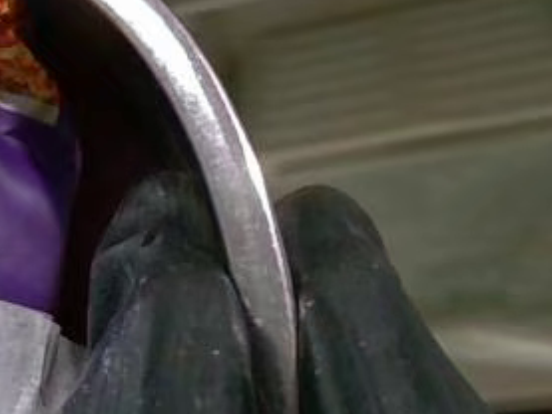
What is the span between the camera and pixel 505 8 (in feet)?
2.721

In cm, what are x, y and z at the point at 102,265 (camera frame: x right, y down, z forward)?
(-2.0, 0.7, 9.0)

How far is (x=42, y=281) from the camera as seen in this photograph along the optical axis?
94 mm

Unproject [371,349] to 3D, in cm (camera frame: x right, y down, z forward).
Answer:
(0.7, 1.1, 6.5)

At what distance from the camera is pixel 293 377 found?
7.0cm

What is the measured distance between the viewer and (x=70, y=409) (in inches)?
2.64

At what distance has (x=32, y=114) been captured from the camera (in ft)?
0.339

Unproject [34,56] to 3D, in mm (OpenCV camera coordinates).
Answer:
(-33, -21, 107)

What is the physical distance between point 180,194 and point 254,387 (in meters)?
0.033

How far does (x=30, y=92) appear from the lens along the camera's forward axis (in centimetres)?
10.4

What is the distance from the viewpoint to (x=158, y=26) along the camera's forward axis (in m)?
0.095

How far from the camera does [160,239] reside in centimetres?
8.4

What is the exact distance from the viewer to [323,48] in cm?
84.5
